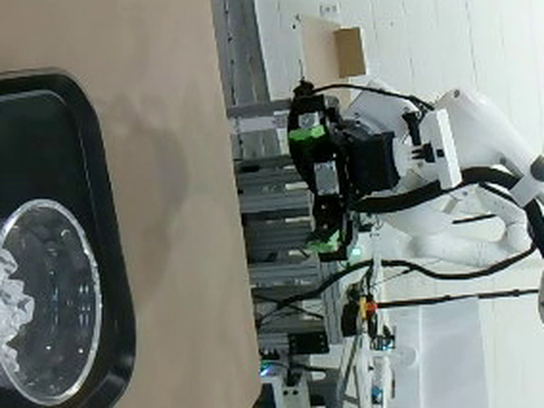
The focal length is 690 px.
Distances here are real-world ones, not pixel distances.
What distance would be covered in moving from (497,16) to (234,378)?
3.606 meters

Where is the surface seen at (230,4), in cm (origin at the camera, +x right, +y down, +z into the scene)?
(-25.2, -125.9, 424.1)

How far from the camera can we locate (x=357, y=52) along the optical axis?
3039 millimetres

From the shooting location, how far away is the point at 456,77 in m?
4.078

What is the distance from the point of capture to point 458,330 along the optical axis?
8.835 feet

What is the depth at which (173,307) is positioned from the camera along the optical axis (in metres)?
0.715

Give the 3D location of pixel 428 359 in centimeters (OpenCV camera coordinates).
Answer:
(61.7, 59.9, 261.8)

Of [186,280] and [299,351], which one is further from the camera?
[299,351]

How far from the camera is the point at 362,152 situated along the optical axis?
2.223 ft

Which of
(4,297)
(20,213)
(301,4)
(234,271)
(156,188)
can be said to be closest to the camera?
(20,213)

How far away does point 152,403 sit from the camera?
639mm

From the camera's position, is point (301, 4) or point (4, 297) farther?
point (301, 4)

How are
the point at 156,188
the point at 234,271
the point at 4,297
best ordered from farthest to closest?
the point at 234,271, the point at 156,188, the point at 4,297

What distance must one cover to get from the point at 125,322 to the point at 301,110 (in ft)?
0.780

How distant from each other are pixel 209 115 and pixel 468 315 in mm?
2144

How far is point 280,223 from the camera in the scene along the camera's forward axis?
3022mm

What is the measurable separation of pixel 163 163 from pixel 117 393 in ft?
0.878

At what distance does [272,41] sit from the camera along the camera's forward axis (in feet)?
14.367

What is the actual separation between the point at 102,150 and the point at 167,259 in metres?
0.187

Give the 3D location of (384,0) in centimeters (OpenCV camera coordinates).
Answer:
(68.2, -125.4, 410.0)

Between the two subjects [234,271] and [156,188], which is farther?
[234,271]

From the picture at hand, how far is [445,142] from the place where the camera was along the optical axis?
664 millimetres

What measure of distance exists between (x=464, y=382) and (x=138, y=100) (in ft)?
6.956
